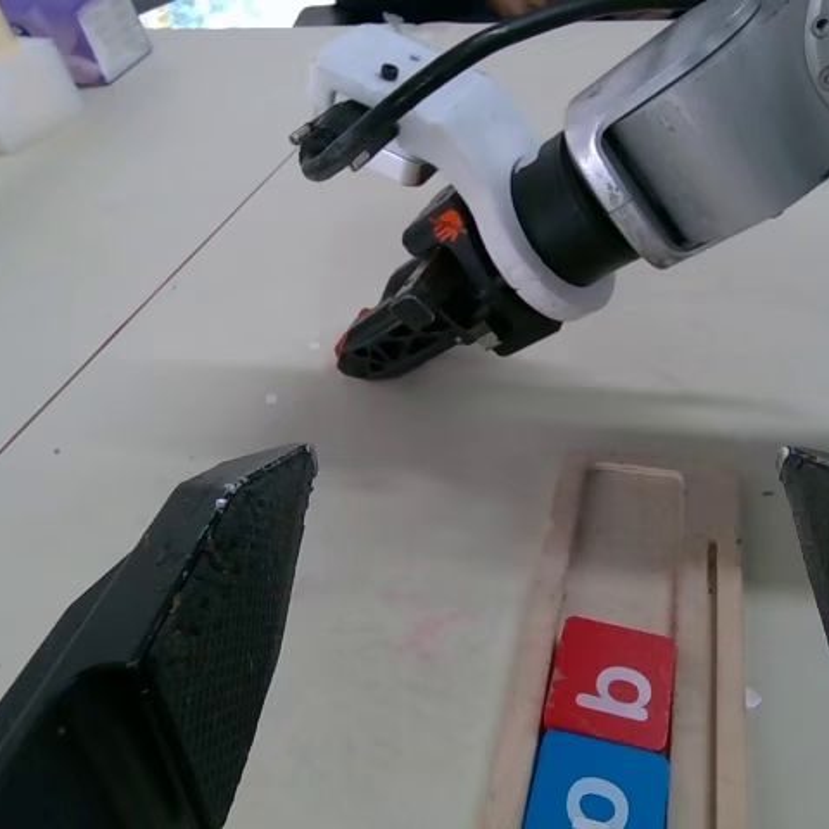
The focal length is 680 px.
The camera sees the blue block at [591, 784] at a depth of 6.4 in.
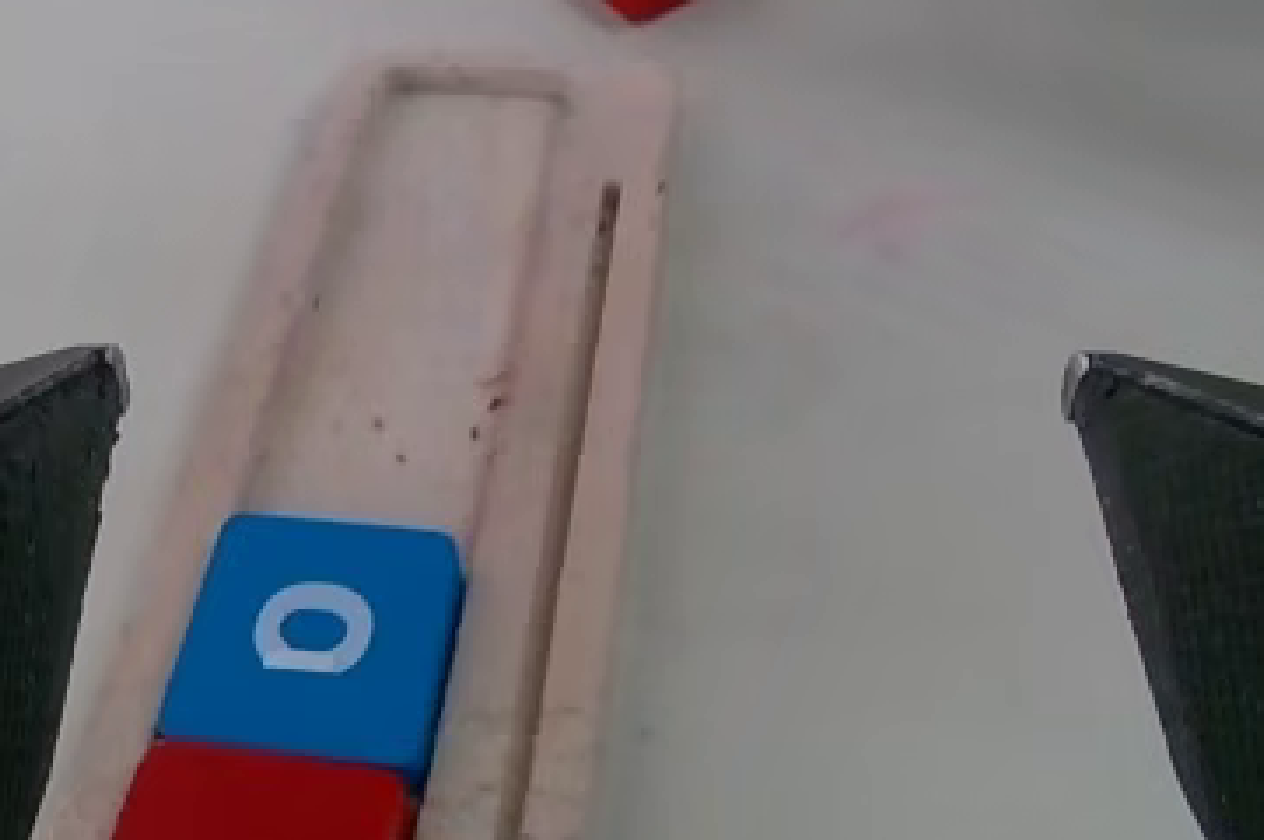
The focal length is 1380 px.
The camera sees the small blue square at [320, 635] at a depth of 6.3 in.
